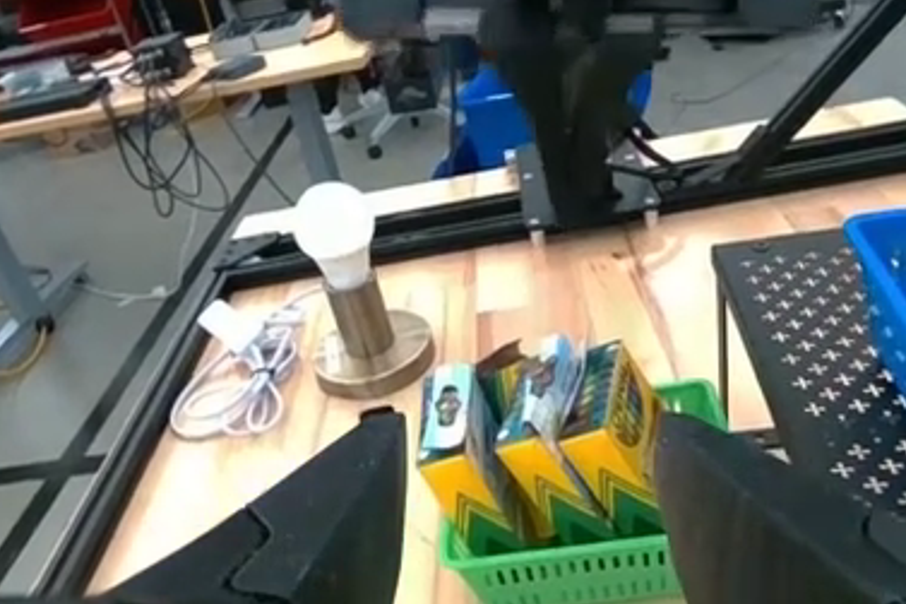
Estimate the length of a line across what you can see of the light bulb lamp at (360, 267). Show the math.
Actual span ≈ 15.7 cm
Endpoints: (349, 186), (379, 396)
Span in the image = √((379 − 349)² + (396 − 186)²) = 212 px
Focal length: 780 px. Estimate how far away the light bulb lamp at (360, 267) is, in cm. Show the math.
Depth = focal length × actual span / span in the image = 780 × 15.7 / 212 = 57.8 cm
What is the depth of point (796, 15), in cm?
29.0
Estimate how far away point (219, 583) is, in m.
0.062
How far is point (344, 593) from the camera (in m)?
0.074
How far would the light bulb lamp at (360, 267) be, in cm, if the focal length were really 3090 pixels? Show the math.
Depth = focal length × actual span / span in the image = 3090 × 15.7 / 212 = 228.8 cm
